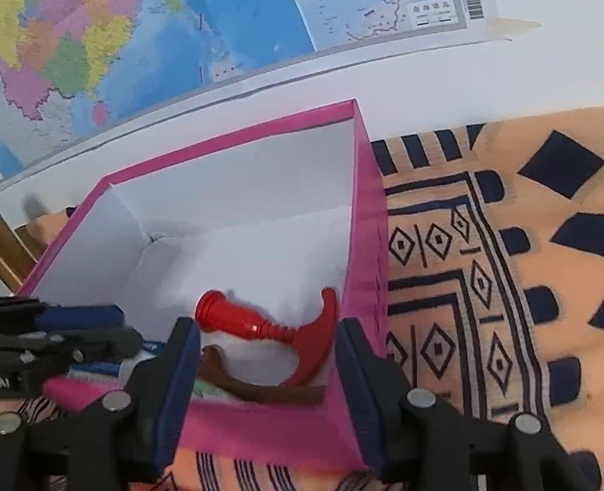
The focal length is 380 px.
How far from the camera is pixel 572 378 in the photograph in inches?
6.74

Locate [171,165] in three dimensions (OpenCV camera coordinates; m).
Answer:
(-0.129, -0.079, 0.353)

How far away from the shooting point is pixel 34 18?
307mm

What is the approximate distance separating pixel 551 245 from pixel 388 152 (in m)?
0.160

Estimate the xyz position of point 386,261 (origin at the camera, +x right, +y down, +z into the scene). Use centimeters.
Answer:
(6.5, 1.2, 28.5)

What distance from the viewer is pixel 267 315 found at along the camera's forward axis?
11.72 inches

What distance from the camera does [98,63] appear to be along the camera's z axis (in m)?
0.342

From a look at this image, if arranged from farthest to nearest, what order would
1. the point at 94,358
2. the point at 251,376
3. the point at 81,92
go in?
the point at 81,92
the point at 251,376
the point at 94,358

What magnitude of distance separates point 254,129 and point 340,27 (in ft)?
0.379

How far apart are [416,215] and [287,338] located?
158 mm

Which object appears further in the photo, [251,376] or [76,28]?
[76,28]

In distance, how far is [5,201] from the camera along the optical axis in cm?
59.6

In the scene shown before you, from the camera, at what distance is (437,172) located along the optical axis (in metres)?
0.308

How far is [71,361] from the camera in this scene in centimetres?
15.3

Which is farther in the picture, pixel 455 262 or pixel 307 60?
pixel 307 60

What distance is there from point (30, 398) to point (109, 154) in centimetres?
39.1

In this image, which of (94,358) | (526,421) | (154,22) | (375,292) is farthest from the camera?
(154,22)

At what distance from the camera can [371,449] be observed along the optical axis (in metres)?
0.074

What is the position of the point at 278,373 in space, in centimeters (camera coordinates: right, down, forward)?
(-1.5, 8.9, 25.3)

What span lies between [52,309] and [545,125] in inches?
15.58

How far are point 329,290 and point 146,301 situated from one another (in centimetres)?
19.8

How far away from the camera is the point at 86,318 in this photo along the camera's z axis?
208mm

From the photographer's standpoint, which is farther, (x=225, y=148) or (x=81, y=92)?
(x=81, y=92)
